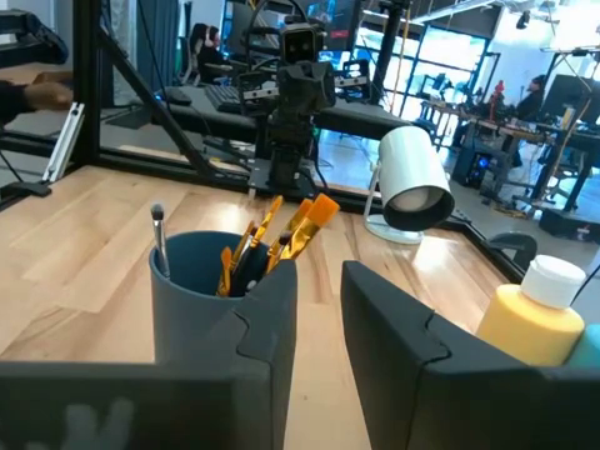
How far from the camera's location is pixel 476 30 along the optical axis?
4.776 m

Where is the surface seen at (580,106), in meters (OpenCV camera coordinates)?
(2.646, -1.114, 3.883)

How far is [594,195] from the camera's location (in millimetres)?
4917

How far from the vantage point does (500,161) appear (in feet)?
15.137

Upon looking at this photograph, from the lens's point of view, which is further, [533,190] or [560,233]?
[533,190]

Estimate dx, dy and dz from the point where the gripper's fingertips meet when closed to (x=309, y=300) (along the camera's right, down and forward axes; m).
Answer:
(0.003, 0.067, 0.351)

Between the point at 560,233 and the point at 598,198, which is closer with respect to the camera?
the point at 560,233

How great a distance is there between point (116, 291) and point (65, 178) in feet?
1.151

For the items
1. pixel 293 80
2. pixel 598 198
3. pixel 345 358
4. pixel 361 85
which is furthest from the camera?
pixel 598 198

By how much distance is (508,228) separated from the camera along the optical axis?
12.357ft

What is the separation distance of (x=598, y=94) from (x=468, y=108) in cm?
128.9

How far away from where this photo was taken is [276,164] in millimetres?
746

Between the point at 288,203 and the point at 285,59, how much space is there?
265 mm

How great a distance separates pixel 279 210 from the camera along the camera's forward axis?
0.710 metres

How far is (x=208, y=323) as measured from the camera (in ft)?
0.701

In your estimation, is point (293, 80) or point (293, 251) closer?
point (293, 251)

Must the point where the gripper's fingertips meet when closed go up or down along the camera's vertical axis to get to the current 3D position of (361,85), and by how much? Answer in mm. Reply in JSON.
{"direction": "up", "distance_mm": 223}

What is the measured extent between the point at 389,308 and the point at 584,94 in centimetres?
477.8

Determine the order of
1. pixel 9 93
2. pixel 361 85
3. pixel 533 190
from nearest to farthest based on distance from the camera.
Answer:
pixel 361 85 → pixel 9 93 → pixel 533 190

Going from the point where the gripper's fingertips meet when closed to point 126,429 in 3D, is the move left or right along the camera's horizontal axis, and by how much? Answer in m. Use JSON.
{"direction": "left", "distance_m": 0.022}

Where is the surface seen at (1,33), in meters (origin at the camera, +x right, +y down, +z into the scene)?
(-0.523, -0.337, 0.687)

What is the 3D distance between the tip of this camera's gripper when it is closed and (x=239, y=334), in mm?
46

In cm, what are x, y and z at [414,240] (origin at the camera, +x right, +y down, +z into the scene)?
(19.1, 2.6, 68.7)

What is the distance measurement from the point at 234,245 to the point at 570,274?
0.215 metres

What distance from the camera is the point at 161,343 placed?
0.236m

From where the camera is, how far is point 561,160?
13.768ft

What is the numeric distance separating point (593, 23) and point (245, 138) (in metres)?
5.151
